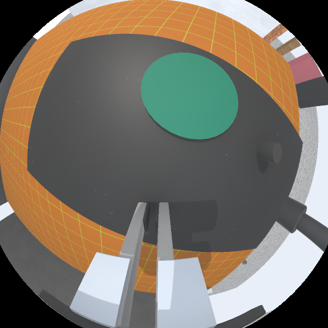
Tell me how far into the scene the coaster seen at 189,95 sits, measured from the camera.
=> 86 mm
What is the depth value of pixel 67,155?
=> 96 mm
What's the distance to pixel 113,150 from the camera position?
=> 97 mm
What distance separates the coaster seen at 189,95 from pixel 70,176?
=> 151 mm
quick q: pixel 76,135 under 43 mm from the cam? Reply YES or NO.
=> NO
